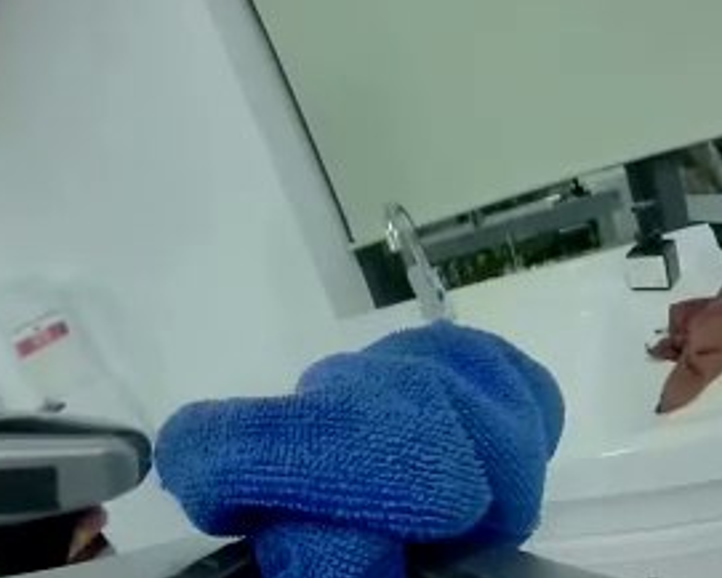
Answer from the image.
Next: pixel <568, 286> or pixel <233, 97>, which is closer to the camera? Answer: Looks like pixel <568, 286>.
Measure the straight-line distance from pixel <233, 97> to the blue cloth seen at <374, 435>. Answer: I get 37.1 inches.
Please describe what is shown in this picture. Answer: A gripper holds a bunched blue cloth in front of a white surface with a chrome faucet, while a reddish-brown cloth lies to the right.
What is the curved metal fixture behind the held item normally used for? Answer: Dispensing water
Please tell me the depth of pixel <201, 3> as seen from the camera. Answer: It's about 30.8 inches away.
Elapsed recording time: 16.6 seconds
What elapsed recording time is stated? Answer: The stated elapsed recording time is 16.6 seconds.
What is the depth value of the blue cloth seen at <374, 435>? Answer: I'd estimate 2.8 inches.
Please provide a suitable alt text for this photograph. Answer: A blue textured cloth held near a faucet.
